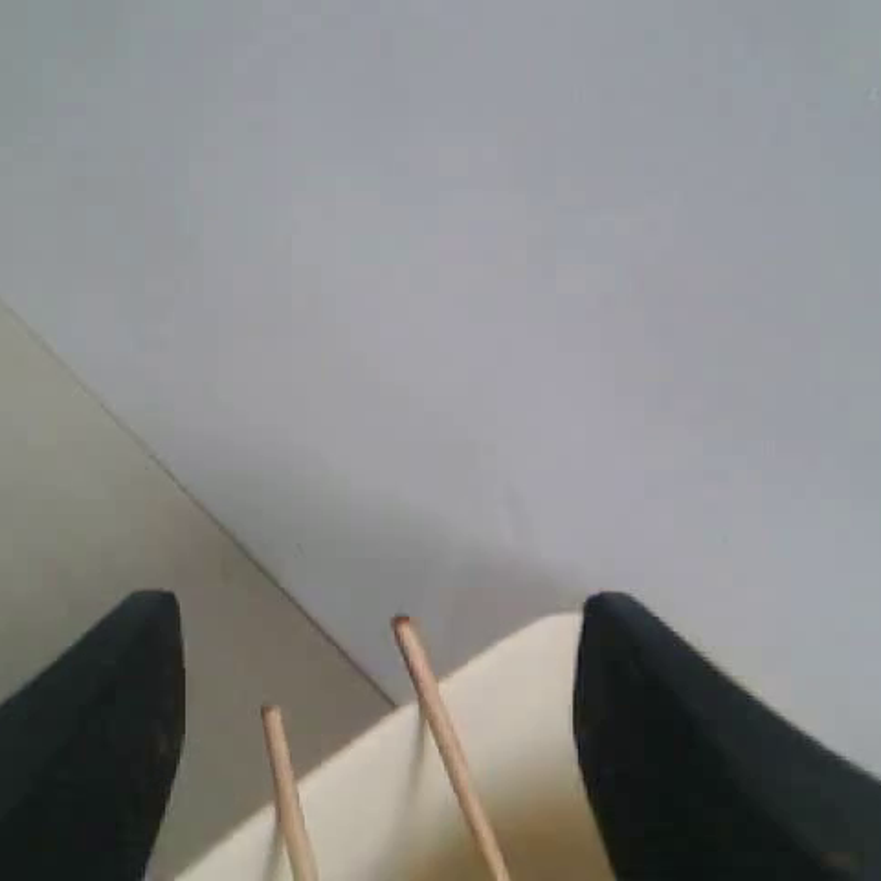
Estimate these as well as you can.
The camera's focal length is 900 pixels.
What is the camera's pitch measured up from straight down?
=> 58°
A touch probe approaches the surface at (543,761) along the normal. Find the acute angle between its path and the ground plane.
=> 5°
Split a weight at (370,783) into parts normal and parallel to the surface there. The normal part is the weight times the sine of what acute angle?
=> 7°
